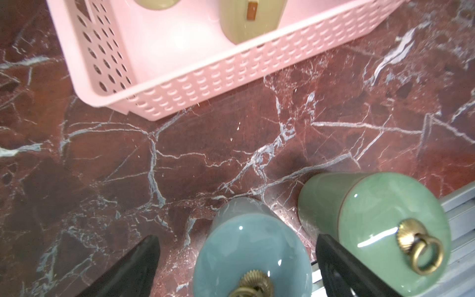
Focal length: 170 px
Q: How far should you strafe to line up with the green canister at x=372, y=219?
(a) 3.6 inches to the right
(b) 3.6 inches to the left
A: (a)
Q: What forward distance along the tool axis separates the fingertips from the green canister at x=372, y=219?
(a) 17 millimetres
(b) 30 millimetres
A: (a)
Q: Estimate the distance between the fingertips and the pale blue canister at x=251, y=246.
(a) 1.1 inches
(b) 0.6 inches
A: (b)
